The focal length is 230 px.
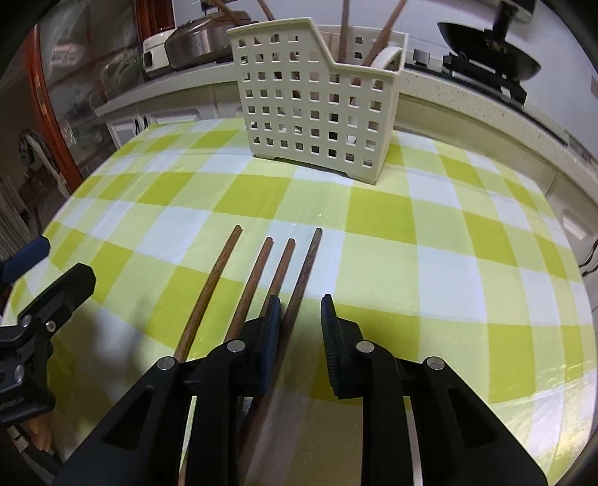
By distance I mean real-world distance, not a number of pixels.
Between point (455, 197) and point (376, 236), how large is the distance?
4.61 inches

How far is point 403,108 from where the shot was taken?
0.953 feet

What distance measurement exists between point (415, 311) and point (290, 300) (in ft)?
0.257

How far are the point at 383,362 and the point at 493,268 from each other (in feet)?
0.506

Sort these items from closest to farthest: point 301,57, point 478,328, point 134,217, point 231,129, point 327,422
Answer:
point 327,422 → point 478,328 → point 301,57 → point 134,217 → point 231,129

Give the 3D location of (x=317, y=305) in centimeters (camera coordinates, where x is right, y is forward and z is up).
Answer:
(1.0, 13.4, -3.5)

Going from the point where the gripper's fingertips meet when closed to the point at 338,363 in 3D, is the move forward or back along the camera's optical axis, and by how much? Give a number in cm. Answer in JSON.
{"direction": "back", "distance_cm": 5.9}

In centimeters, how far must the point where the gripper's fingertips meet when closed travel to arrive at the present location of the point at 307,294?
1.3

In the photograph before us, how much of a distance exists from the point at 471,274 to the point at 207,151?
31.7cm

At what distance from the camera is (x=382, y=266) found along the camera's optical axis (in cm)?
14.9

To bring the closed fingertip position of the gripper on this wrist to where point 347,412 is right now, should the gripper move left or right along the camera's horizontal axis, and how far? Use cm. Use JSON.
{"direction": "right", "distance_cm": 2.3}

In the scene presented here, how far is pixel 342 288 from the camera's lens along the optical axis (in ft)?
0.462

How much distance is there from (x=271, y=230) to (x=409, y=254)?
0.104 m

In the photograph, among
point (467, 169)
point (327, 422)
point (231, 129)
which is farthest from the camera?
point (231, 129)

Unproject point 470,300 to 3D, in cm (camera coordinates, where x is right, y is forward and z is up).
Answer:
(12.0, 12.8, -3.7)

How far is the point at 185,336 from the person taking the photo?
4.74 inches

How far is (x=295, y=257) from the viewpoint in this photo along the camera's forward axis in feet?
0.513

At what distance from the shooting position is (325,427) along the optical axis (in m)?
0.090

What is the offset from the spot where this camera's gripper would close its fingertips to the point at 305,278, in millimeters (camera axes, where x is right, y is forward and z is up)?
(2, 17, 17)

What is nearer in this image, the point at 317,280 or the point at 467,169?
the point at 317,280

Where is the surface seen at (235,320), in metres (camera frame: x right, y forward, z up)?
(-0.039, 0.128, -0.043)

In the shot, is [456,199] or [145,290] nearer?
[145,290]

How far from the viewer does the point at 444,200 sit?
0.193 metres

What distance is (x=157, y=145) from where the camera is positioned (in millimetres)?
309

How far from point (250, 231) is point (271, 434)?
0.139 m

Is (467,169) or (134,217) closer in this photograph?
(134,217)

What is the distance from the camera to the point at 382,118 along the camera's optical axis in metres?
0.151
